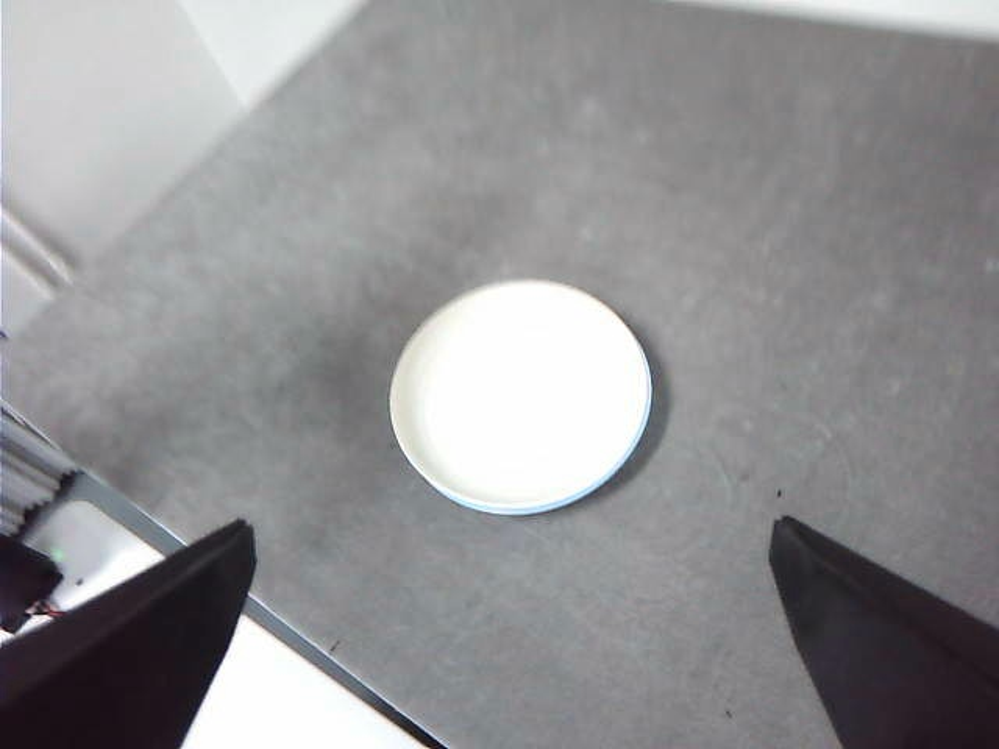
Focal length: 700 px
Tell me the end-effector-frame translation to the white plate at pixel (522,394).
0.8 cm right, 14.9 cm down, 41.8 cm forward
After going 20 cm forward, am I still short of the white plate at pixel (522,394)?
yes
